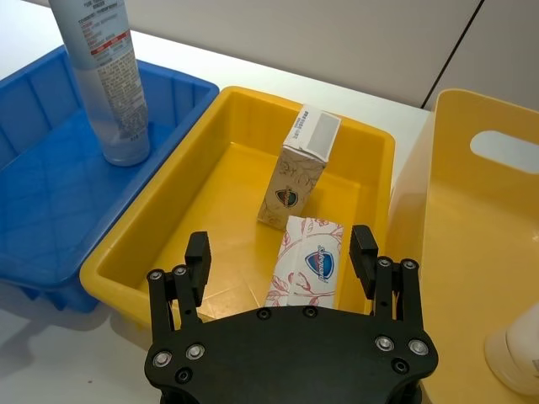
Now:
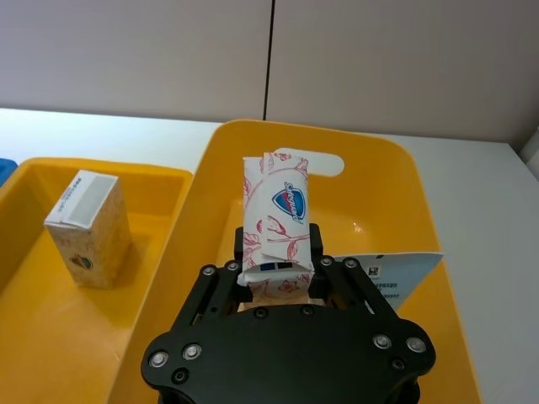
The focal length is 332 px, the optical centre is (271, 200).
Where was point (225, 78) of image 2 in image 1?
[410, 47]
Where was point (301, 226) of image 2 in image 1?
moved
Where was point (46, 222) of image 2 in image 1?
[286, 146]
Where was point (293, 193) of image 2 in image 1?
moved
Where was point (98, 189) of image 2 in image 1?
[327, 126]
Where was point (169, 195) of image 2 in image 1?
[355, 153]
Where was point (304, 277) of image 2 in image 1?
moved
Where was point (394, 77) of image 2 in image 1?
out of view
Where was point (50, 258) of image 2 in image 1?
[229, 189]
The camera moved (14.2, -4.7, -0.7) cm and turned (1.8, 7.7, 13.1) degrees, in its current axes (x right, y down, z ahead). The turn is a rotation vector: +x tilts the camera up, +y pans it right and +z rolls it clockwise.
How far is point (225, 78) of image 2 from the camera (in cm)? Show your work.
Same point in image 1: (410, 47)
Lens distortion: small
Corrected for the turn = (410, 47) rotated by (-1.8, -7.7, -13.1) degrees = (324, 44)
Parallax in x = 324 - 225 = 99 px
Pixels from centre = 324 - 271 = 53 px
Depth = (focal length * move right - pixels from centre * move ahead) / parallax = (332 * 14.2 - 53 * (-0.7)) / 99 = (4714.4 - (-37.1)) / 99 = 4751.5 / 99 = 48.0 cm
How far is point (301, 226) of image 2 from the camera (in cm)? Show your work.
Same point in image 1: it moved, so can't triangulate
Depth by eye: about 15.1 cm
